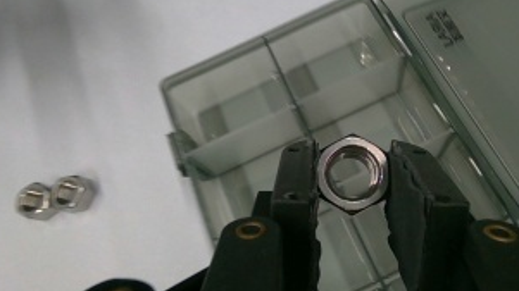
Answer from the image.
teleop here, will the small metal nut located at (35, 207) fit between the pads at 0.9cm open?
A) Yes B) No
B
